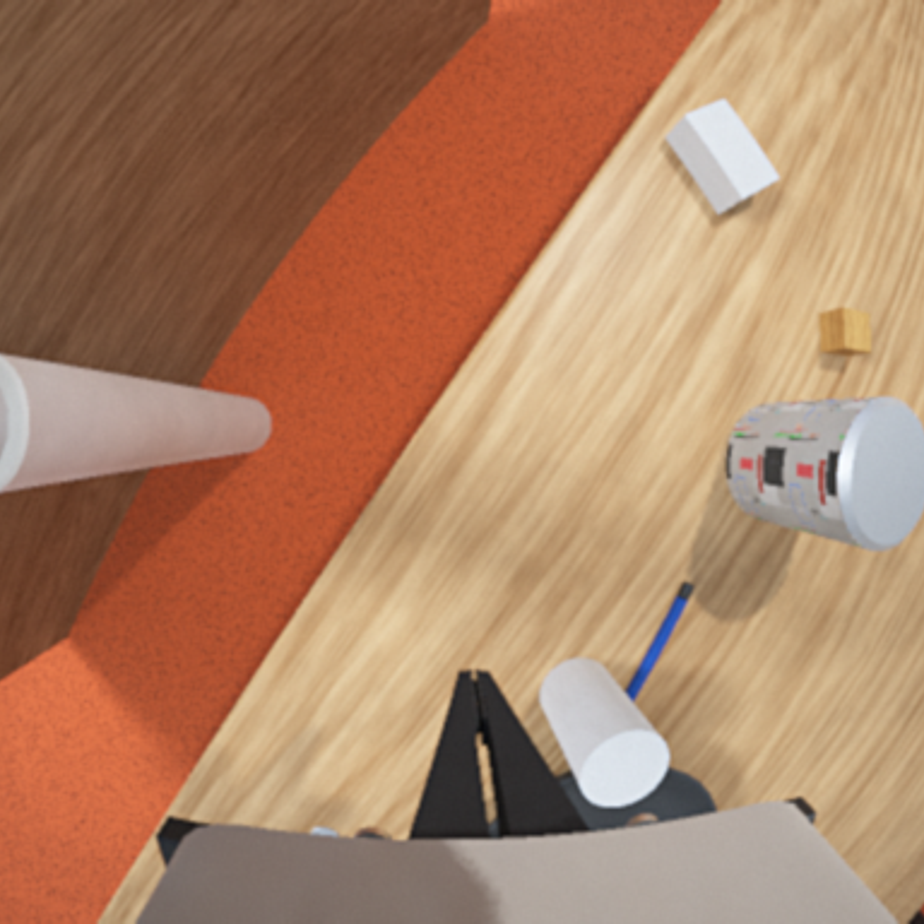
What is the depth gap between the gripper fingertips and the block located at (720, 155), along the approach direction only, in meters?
0.154
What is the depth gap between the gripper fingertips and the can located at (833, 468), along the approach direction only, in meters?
0.080
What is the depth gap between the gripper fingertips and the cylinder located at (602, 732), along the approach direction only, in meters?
0.094
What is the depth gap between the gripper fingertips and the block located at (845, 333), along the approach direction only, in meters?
0.160
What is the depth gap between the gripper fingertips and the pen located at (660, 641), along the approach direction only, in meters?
0.171
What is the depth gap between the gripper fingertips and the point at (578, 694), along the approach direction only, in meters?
0.135
